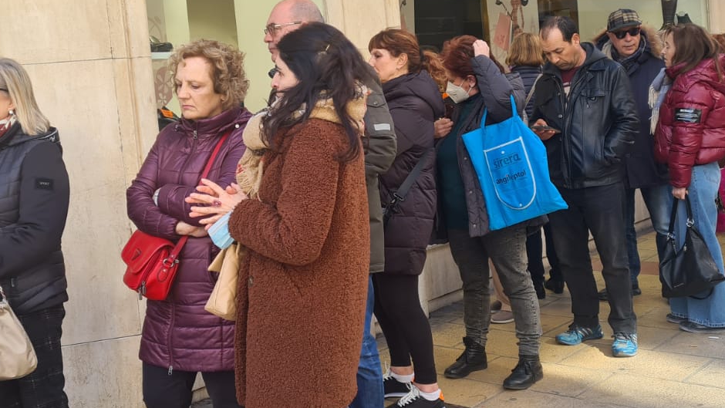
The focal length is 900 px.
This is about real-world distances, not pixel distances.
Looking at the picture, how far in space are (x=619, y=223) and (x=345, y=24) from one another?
2184 millimetres

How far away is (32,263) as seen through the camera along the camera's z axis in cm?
325

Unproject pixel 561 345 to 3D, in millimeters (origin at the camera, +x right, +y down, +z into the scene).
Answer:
(1173, 837, 5392)

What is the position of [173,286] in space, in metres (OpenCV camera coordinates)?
(-0.68, 0.30, 3.25)

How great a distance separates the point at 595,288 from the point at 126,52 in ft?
9.75

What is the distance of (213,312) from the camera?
286 cm

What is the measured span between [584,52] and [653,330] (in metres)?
1.76

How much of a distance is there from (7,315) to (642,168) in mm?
4110

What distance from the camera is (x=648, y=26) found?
245 inches

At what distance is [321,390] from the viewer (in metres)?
2.67

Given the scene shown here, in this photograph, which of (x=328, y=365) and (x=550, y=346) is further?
(x=550, y=346)

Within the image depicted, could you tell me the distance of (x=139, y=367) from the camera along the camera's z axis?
4707 mm

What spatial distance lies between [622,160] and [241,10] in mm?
2492

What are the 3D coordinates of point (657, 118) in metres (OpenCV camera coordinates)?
(1.87, -0.54, 5.73)

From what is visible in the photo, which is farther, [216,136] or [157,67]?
[157,67]

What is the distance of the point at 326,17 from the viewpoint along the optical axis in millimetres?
5813

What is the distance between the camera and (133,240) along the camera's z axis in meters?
3.31

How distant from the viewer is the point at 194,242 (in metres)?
3.21

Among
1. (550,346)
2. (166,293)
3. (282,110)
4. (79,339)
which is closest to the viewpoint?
(282,110)

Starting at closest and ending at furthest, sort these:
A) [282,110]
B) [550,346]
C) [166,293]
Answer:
[282,110] < [166,293] < [550,346]

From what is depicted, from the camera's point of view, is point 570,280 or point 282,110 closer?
point 282,110

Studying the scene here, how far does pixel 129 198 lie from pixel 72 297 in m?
1.38

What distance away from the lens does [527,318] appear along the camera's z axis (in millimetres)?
4722
